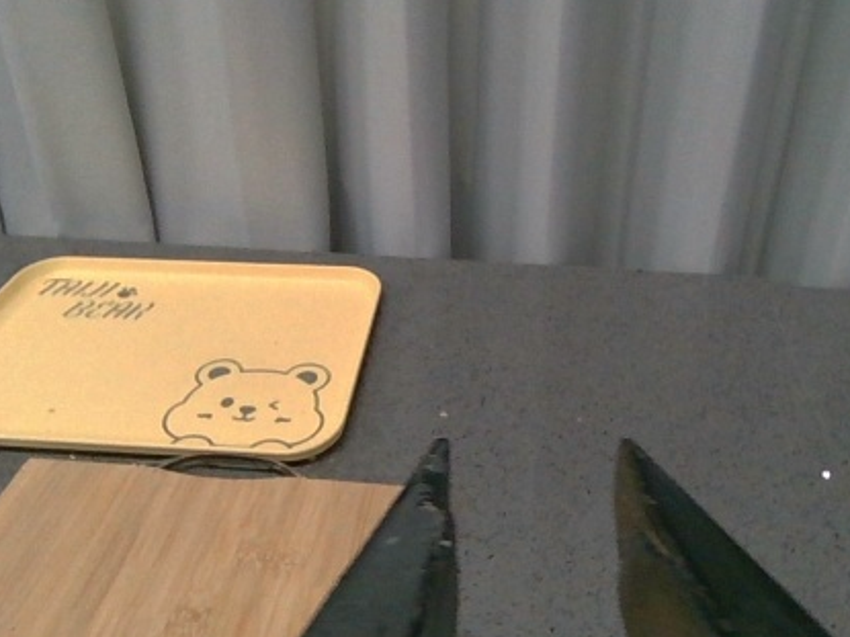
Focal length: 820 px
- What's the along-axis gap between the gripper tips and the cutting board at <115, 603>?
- 191 millimeters.
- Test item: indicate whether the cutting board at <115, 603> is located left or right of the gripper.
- Left.
